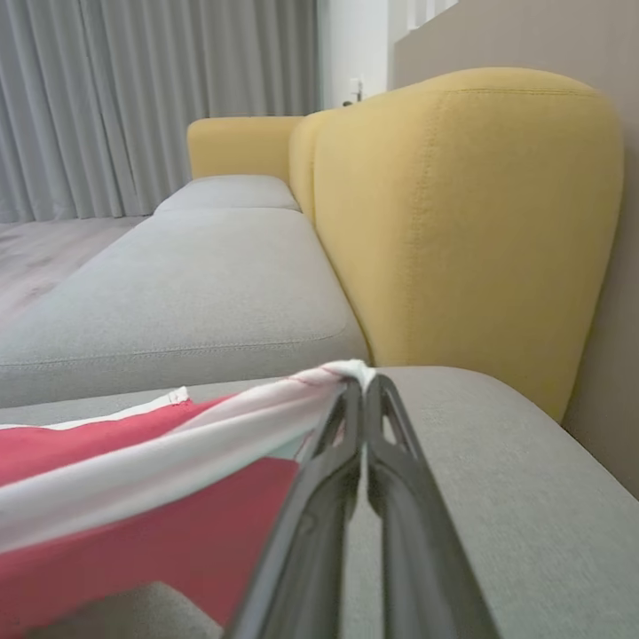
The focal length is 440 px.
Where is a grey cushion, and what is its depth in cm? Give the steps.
Location: (208, 303)
Endpoints: (18, 318), (336, 281)
Span in pixels = sqrt((336 - 18)^2 + (318 - 281)^2) = 320 px
Actual span: about 52.0 cm
Depth = focal length * actual span / span in pixels = 440 * 52.0 / 320 = 71.5 cm
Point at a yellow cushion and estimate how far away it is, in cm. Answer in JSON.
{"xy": [469, 167], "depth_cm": 50.8}
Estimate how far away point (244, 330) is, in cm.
63.9
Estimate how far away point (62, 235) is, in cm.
280.9
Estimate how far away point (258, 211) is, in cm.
144.1
